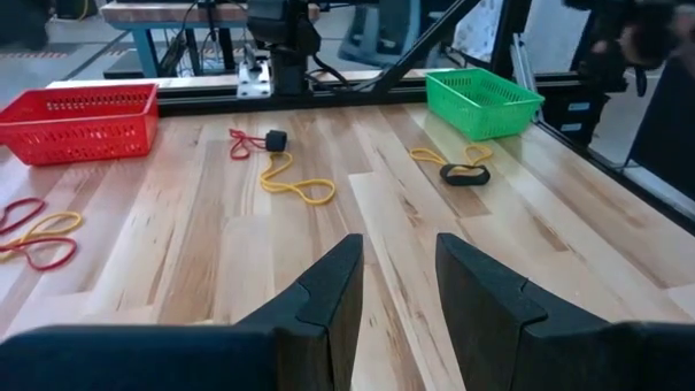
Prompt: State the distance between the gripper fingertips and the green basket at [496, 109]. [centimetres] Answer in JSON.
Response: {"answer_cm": 42.7}

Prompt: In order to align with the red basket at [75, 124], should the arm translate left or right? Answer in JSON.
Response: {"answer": "left"}

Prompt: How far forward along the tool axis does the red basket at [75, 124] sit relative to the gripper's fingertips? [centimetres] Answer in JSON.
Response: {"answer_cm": 30.2}

